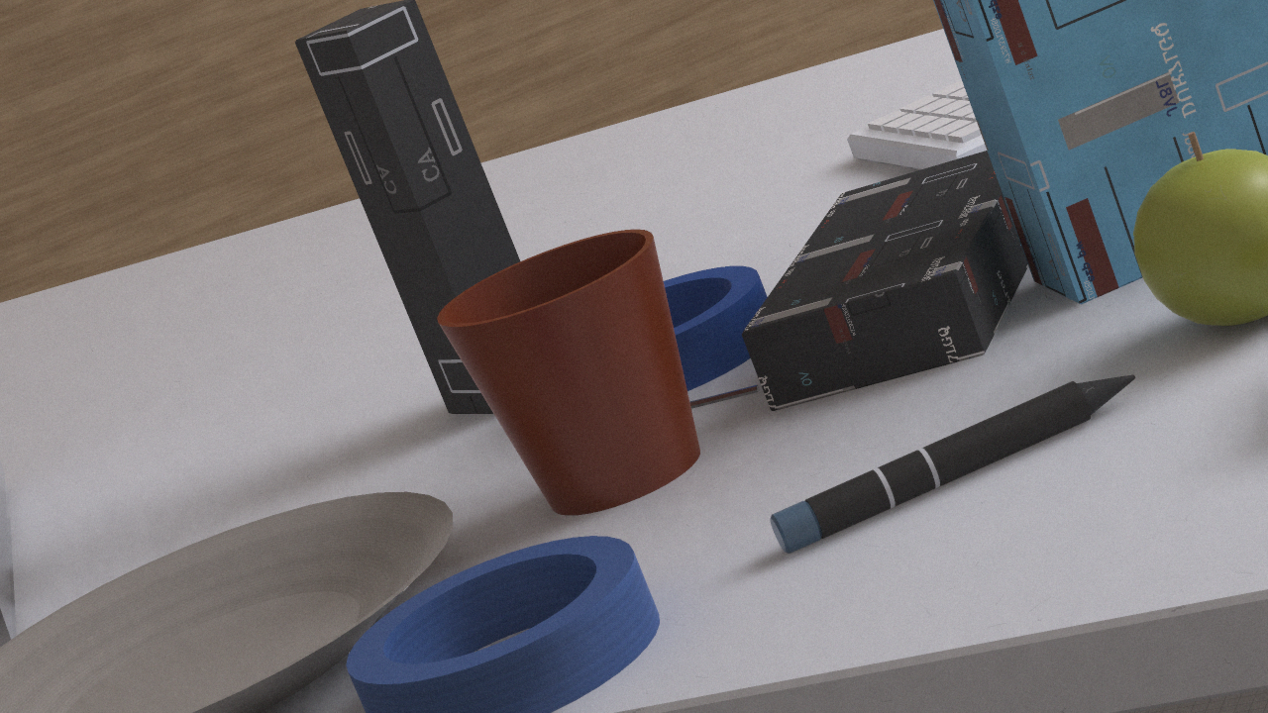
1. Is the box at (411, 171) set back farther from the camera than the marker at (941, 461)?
yep
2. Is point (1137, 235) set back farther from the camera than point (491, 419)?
nope
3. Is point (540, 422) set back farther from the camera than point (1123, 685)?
yep
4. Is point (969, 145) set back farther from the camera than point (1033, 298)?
yep
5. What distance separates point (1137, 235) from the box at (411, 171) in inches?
Estimated: 14.2in.
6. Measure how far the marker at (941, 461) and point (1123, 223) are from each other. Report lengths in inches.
My estimate is 7.2in.
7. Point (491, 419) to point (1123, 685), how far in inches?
Roughly 19.9in.
